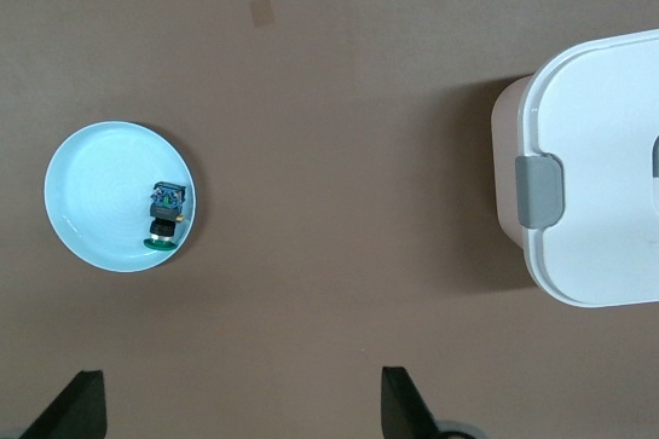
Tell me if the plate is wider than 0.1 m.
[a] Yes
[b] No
[a] Yes

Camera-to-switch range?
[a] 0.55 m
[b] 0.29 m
[a] 0.55 m

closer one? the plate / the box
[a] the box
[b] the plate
[a] the box

